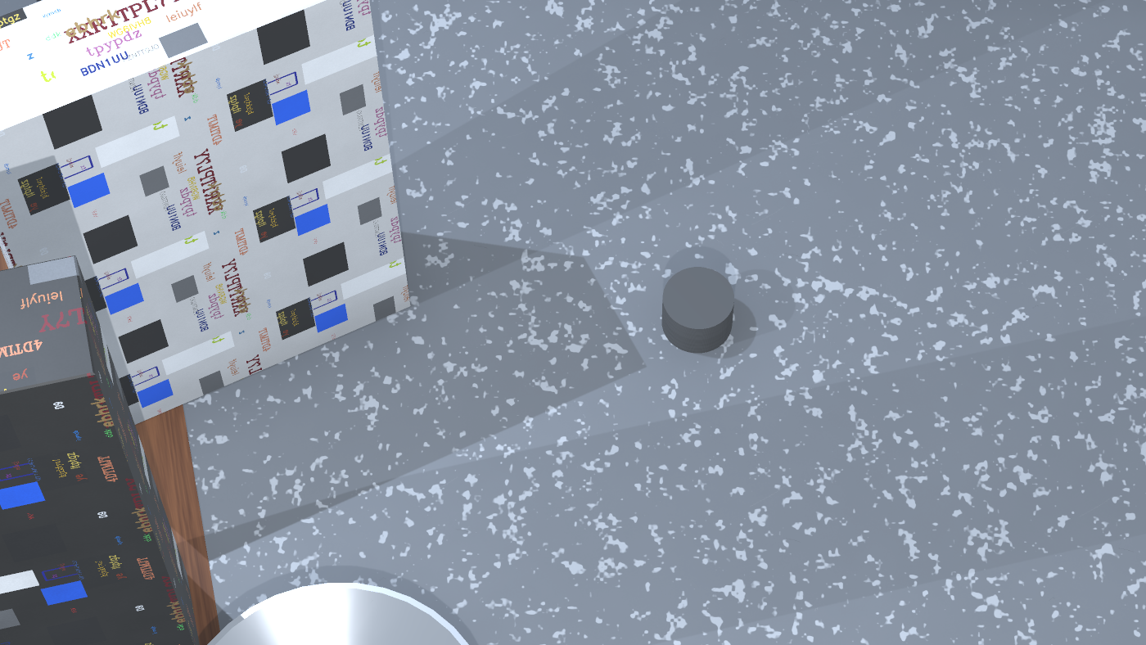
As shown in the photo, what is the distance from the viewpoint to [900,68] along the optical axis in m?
1.45

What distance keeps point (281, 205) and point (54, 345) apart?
9.69 inches

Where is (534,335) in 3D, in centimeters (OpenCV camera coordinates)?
(-2.0, 0.7, 137.2)

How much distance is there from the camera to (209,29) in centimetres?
112.1

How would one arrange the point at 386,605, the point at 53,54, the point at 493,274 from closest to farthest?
the point at 53,54, the point at 386,605, the point at 493,274

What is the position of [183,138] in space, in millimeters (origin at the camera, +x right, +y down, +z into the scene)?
(-172, -81, 1163)

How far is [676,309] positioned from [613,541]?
12.5 centimetres

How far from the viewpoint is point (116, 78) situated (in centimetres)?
110.9

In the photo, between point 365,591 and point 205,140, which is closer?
point 205,140

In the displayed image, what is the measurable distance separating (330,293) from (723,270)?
211mm

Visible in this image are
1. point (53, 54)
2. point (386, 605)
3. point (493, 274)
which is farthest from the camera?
point (493, 274)

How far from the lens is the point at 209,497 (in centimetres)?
132.9

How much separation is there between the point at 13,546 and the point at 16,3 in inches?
18.10

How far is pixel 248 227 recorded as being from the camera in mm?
1246

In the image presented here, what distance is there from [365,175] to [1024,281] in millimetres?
363

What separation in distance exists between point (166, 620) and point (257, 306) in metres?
0.17

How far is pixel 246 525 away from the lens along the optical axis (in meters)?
1.32

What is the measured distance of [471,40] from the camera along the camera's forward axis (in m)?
1.46

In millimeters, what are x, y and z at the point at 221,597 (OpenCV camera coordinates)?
(-174, 136, 1302)

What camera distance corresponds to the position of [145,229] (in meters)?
1.21

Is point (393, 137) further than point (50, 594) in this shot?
Yes

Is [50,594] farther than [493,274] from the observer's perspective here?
No

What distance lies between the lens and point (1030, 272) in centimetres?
138.7
